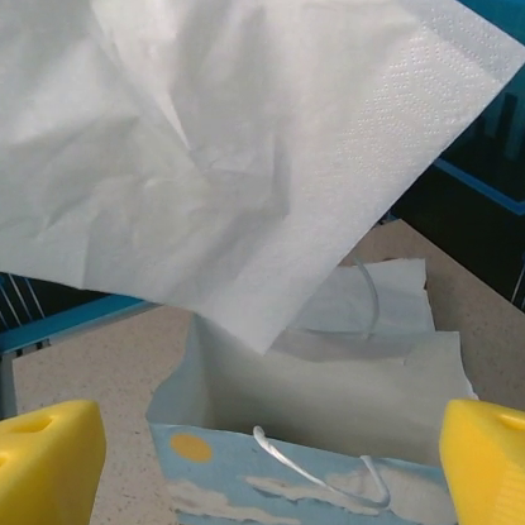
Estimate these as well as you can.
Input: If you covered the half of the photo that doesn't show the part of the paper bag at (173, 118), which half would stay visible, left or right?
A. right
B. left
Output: B. left
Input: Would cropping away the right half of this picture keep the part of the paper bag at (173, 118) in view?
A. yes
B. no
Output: A. yes
